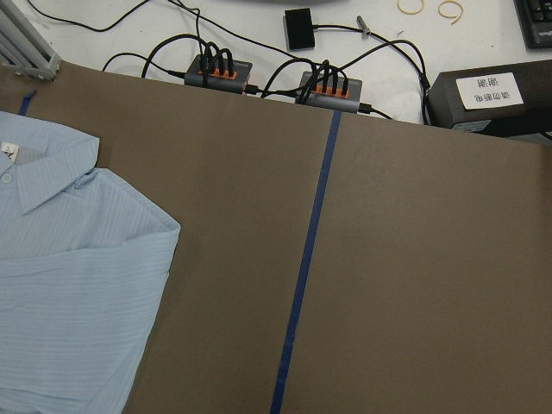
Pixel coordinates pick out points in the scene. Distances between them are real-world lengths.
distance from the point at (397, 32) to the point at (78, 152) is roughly 20.6 inches
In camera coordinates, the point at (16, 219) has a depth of 18.7 inches.
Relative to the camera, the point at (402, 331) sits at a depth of 16.6 inches.
